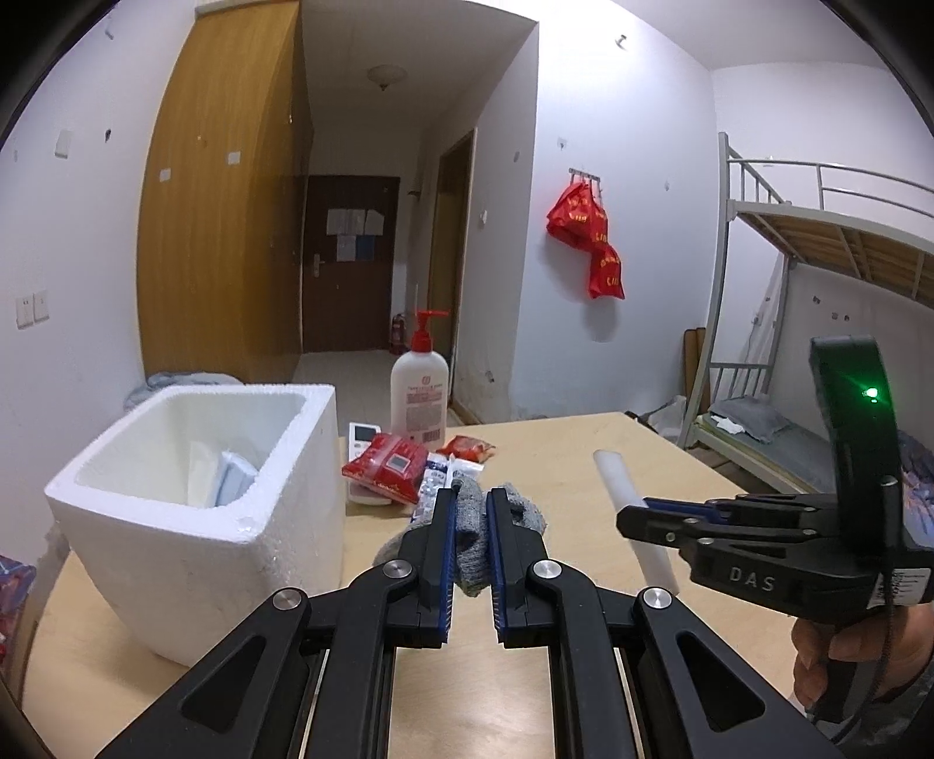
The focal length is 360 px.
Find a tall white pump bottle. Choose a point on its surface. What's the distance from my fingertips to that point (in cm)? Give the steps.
Where the fingertips would meet: at (468, 500), depth ≈ 13.1 cm
Tall white pump bottle: at (420, 393), depth ≈ 46.2 cm
Forward = object depth - fingertip depth = 46.2 - 13.1 = 33.1 cm
Right of the fingertips ≈ -6.3 cm
Down from the fingertips ≈ -5.1 cm
Total distance = √(forward² + right² + down²) = √(33.1² + (-6.3)² + (-5.1)²) = 34.1 cm
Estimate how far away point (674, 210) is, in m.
1.749
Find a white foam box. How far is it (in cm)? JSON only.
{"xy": [183, 573], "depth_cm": 11.2}
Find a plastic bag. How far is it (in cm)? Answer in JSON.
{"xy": [390, 467], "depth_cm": 37.2}
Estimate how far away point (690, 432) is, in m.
1.487
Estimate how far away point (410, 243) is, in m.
3.630
